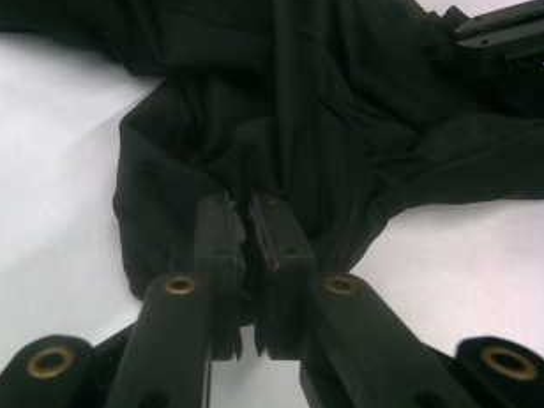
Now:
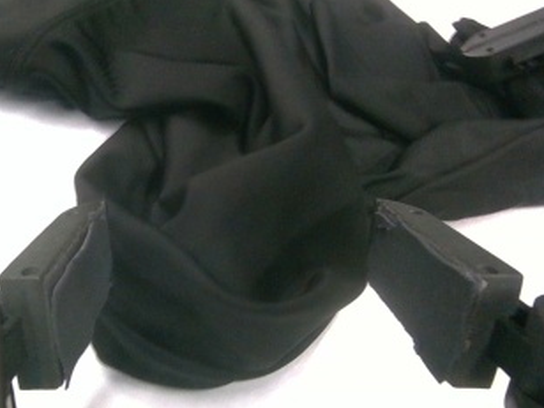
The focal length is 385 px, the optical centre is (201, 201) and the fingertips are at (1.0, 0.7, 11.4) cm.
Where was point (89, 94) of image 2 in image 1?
[136, 49]
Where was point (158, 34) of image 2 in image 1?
out of view
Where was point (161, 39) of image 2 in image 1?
[206, 2]
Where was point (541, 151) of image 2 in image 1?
[543, 145]
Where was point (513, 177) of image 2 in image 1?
[515, 167]
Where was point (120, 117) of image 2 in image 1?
[161, 74]
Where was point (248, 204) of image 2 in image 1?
[280, 166]
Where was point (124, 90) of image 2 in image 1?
[170, 49]
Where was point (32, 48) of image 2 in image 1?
out of view
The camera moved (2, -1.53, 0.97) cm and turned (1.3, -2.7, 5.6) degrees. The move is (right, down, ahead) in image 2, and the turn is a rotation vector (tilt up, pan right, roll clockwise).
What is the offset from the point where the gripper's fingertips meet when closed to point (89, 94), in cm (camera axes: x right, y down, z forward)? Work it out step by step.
Match in image 1: (136, 49)
Lens distortion: small
Without the rotation = (136, 49) rotated by (-1.3, 2.7, -5.6) degrees = (141, 66)
Parallax in x = 141 - 89 = 52 px
Pixels from centre = 141 - 201 = -60 px
Depth = (focal length * move right - pixels from centre * move ahead) / parallax = (385 * 2 - (-60) * 0.97) / 52 = (770 - (-58.2)) / 52 = 828.2 / 52 = 15.9 cm
Right of the camera = (x - centre x) * depth / focal length = (89 - 201) * 15.9 / 385 = -4.6 cm
Down from the camera = (y - centre y) * depth / focal length = (94 - 201) * 15.9 / 385 = -4.4 cm
Offset = (right, down, depth) - fingertips = (-4.6, -4.4, 15.9) - (1.0, 0.7, 11.4) = (-5.6, -5.1, 4.5) cm
Is that point where the fingertips would close? no
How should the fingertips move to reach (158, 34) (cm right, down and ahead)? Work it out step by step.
Match in image 1: out of view, so can't triangulate
Estimated depth ≈ 16.5 cm
Right of the camera = (x - centre x) * depth / focal length = (158 - 201) * 16.5 / 385 = -1.8 cm
Down from the camera = (y - centre y) * depth / focal length = (34 - 201) * 16.5 / 385 = -7.2 cm
Offset = (right, down, depth) - fingertips = (-1.8, -7.2, 16.5) - (1.0, 0.7, 11.4) = (-2.8, -7.9, 5.1) cm
Is that point where the fingertips would close? no
